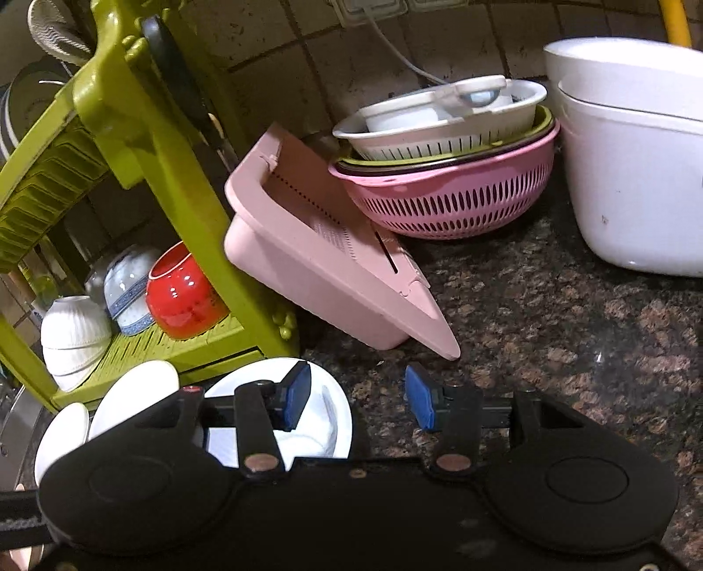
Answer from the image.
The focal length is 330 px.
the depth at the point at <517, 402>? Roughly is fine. 77 mm
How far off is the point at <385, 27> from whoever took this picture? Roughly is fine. 361 mm
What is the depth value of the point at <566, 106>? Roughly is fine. 196 mm
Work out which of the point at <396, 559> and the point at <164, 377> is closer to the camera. the point at <396, 559>
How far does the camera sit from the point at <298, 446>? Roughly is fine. 215 mm
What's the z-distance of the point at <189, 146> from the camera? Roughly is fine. 193 mm
